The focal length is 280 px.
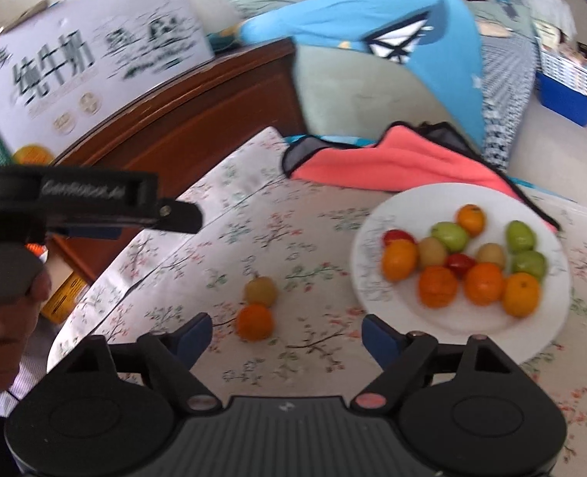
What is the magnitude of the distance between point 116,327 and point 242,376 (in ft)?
0.60

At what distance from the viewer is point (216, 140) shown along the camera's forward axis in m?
0.39

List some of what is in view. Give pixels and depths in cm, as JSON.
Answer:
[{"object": "white plate", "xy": [371, 277], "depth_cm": 22.5}, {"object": "brownish-yellow fruit", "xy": [260, 290], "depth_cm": 23.6}, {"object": "orange", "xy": [255, 322], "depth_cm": 21.4}]

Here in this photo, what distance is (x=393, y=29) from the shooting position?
277mm

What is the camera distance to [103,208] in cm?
9.4

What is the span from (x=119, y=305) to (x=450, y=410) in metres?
0.36

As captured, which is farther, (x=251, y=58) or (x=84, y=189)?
(x=251, y=58)

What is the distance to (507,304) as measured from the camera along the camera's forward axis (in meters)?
0.16

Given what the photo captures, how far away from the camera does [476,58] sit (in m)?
0.24

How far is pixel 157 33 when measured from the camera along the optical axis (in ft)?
1.01

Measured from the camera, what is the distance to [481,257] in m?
0.19

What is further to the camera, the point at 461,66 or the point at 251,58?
the point at 251,58

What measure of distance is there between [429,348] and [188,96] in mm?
374

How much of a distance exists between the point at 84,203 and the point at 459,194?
1.029 feet

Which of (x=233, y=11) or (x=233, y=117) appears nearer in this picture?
(x=233, y=117)

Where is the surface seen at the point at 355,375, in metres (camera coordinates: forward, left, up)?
(0.181, -0.044, -0.095)

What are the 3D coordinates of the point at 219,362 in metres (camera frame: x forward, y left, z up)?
(0.217, 0.061, -0.103)

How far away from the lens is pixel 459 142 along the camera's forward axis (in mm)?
315
